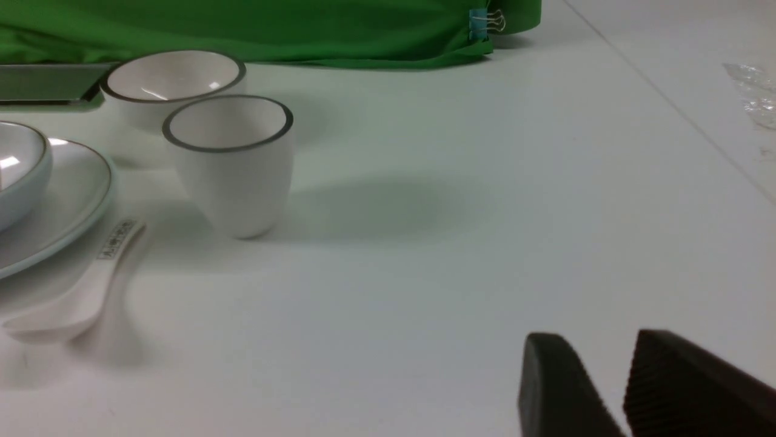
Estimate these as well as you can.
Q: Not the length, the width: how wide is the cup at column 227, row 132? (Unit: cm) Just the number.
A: 6.9
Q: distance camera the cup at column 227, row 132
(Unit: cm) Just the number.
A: 37.6
